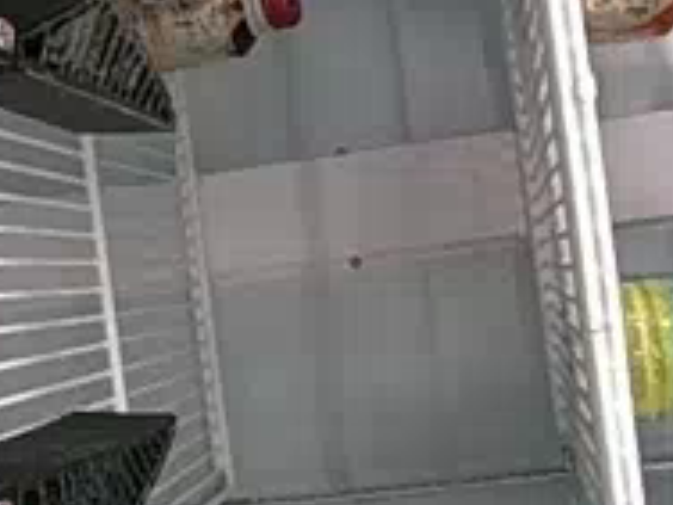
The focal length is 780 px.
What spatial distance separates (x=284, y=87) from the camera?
2.182 feet

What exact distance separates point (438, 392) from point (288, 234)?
18.0 centimetres

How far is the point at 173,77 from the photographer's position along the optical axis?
0.670m

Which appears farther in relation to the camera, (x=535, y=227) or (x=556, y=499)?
(x=535, y=227)

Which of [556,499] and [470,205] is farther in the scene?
[470,205]

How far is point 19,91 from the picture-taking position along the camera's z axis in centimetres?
15.1

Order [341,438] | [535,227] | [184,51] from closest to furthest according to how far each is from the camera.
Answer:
[184,51], [535,227], [341,438]

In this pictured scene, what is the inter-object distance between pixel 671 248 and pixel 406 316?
22.3 centimetres

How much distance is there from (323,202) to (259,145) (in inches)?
3.06

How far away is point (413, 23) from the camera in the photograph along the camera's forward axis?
2.097 ft

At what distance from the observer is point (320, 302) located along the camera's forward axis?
2.160ft

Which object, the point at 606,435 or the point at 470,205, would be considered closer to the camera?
the point at 606,435

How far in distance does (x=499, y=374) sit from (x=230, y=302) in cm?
23.3

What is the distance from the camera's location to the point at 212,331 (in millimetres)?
674

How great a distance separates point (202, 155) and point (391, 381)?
0.819 feet

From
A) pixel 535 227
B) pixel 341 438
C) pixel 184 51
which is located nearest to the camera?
pixel 184 51

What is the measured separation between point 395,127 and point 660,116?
0.213 meters

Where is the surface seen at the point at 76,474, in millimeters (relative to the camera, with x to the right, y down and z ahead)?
(-45, 39, 142)

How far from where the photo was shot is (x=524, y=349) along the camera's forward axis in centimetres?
62.3

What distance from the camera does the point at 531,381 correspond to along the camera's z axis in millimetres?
621

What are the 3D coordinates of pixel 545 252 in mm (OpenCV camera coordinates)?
(166, 0, 600)

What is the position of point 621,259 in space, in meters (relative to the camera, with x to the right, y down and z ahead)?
(0.232, 0.006, 0.610)

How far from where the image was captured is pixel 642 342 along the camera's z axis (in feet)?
1.058
